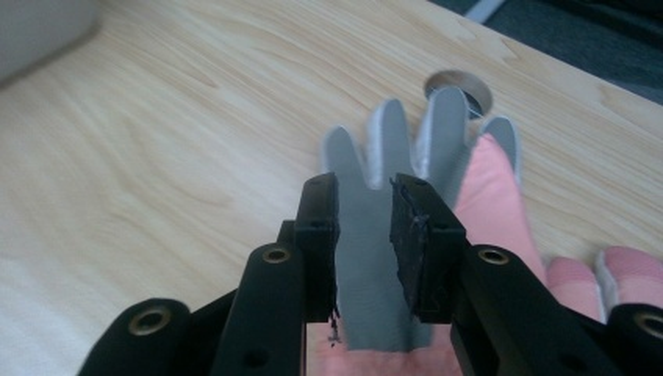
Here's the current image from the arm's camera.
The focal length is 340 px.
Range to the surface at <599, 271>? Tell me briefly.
The surface at <599, 271> appears at a camera distance of 17 cm.
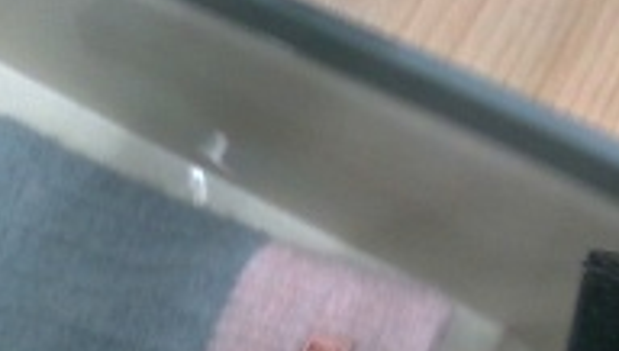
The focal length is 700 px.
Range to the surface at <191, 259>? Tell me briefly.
The surface at <191, 259> appears at a camera distance of 18 cm.
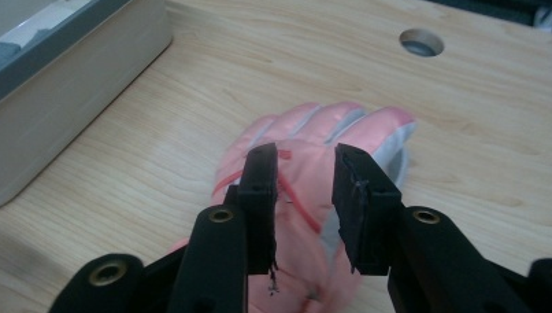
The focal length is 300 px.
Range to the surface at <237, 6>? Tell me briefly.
The surface at <237, 6> appears at a camera distance of 37 cm.
